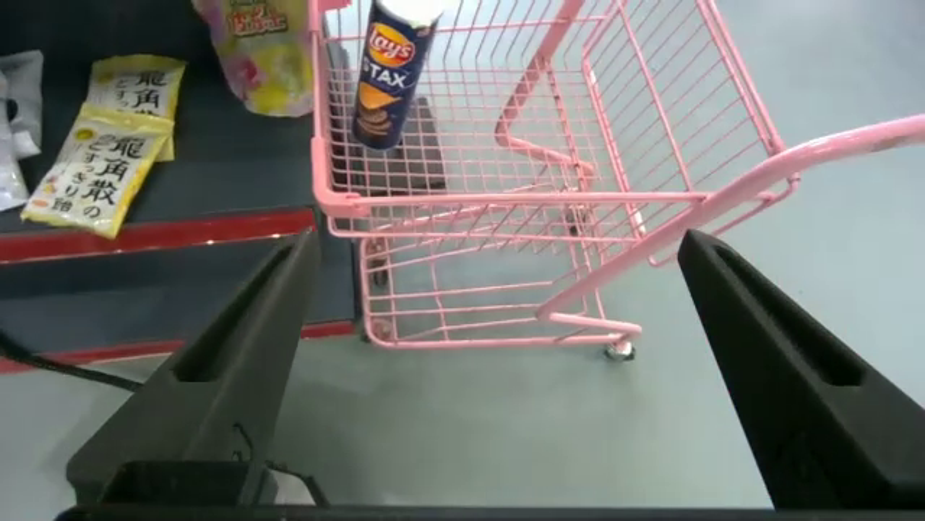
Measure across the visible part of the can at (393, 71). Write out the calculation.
Physical size ≈ 6.1 cm
Edges: (361, 61), (418, 79)
Size in pixels = sqrt((418 - 361)^2 + (79 - 61)^2) = 60 px
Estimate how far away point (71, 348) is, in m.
0.960
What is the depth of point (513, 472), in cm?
105.1
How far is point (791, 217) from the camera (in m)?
1.350
